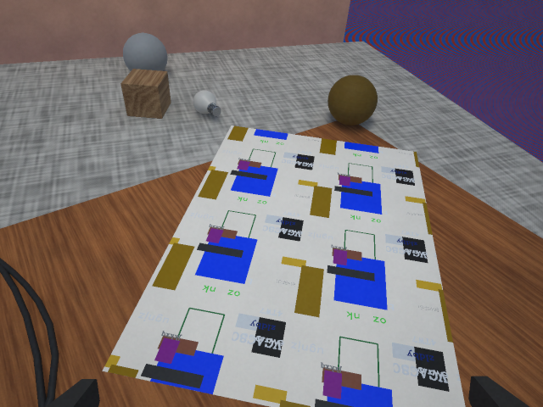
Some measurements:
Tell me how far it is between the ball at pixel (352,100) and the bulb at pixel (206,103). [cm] 16.5
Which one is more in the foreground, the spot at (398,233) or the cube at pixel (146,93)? spot at (398,233)
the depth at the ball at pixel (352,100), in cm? 43.0
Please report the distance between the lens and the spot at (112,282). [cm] 27.7
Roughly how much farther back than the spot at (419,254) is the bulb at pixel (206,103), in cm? 13.6
